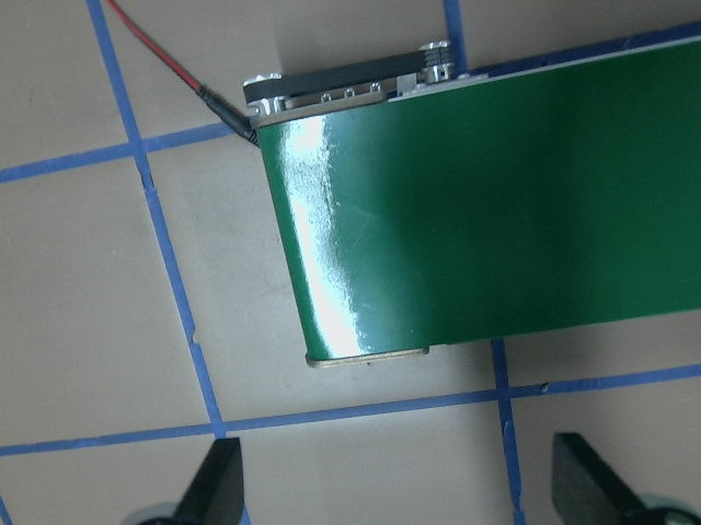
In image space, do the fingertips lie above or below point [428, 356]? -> below
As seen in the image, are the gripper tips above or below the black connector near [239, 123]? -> below
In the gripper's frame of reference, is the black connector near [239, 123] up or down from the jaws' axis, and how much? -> 13.4 cm up
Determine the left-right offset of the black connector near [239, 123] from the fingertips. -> 9.5 cm to the left
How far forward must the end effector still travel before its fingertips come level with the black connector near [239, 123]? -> around 21.5 cm
